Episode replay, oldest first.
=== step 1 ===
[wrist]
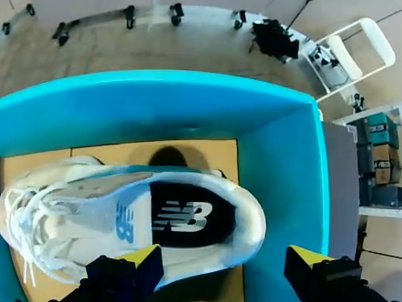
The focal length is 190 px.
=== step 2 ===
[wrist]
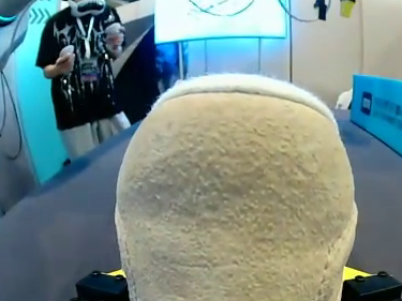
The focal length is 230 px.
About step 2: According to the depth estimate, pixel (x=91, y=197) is 0.266 m from the camera.
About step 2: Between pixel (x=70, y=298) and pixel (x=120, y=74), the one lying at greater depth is pixel (x=120, y=74).
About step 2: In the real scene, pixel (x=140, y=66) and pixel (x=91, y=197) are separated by 1.824 m, point to point.
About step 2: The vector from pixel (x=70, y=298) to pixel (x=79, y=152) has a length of 1.025 m.
